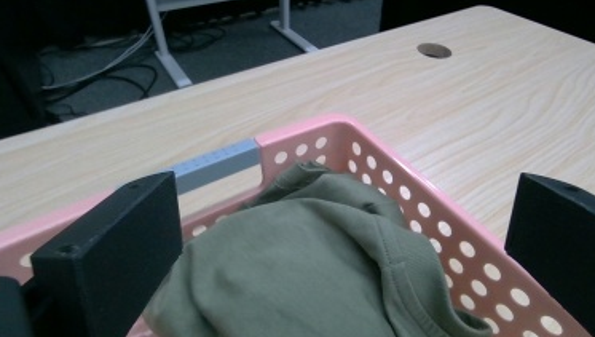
Along the viewing direction, how far away is the garment at [310, 273]?
Answer:
175mm
Along the viewing direction, how far away is the spot at pixel [125, 109]?
Answer:
374mm
Along the viewing direction, how far away is the spot at pixel [72, 32]?
Answer:
1871mm
Along the viewing direction, how far away is the spot at pixel [15, 37]?
Answer:
1377mm
